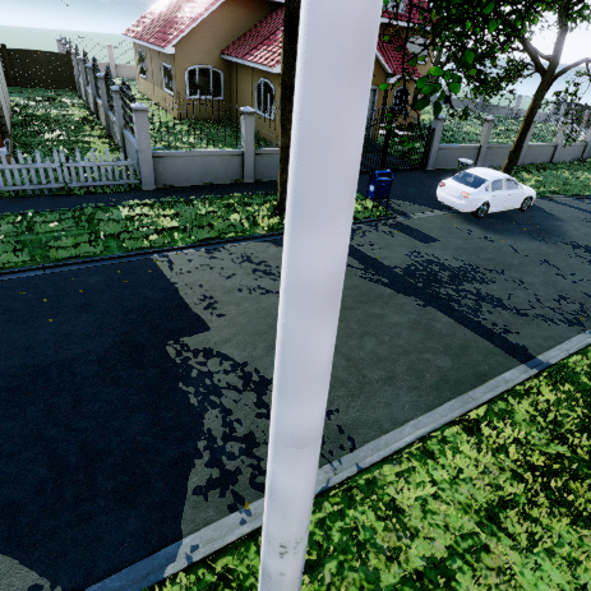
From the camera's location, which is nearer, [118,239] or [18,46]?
[118,239]

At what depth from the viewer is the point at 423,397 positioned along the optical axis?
661 centimetres

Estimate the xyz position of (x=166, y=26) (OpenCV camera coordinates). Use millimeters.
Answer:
(-6779, -14461, 22175)

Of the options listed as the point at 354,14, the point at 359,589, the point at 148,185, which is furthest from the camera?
the point at 148,185

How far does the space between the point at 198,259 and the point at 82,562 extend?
21.4 ft

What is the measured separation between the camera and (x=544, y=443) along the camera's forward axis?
5.85 metres

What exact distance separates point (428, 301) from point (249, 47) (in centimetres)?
1709

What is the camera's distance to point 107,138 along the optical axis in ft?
57.7

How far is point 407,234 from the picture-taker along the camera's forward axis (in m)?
12.3

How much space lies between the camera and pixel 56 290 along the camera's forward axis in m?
8.55

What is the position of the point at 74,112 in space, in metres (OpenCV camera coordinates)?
(-10.70, -9.02, 21.06)

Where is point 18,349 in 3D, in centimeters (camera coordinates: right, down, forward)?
(-434, 83, 709)

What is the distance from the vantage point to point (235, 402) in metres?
6.34

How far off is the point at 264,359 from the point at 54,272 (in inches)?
202

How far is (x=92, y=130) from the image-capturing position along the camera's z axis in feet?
60.7

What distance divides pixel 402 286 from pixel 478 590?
633cm

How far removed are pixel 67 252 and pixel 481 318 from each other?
368 inches

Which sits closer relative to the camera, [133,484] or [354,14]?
[354,14]

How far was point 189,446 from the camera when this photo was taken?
5685 millimetres

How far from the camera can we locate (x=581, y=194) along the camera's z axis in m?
18.3

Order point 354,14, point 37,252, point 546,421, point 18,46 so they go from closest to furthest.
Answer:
point 354,14
point 546,421
point 37,252
point 18,46

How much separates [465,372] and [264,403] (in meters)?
3.63

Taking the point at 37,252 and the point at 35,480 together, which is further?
the point at 37,252
